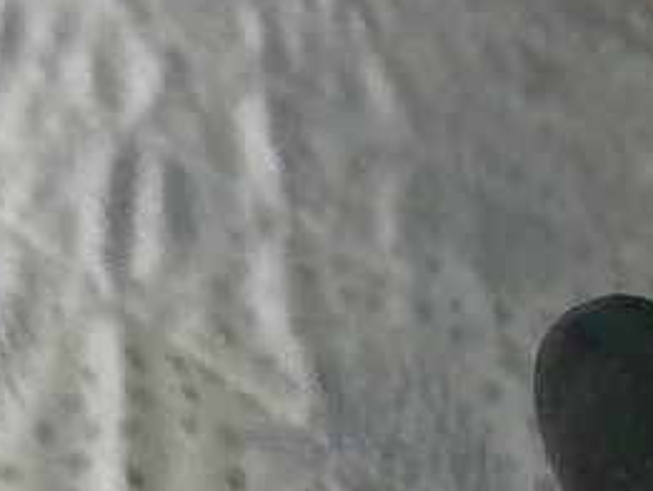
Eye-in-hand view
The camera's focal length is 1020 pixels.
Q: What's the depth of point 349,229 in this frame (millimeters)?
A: Its depth is about 437 mm.
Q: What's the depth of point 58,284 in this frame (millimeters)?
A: Its depth is about 372 mm.
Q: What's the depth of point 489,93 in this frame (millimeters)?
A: Its depth is about 577 mm.
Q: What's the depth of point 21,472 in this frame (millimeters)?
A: Its depth is about 293 mm.
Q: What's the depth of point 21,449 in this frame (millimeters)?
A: Its depth is about 301 mm.
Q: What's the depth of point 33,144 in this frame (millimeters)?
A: Its depth is about 457 mm.
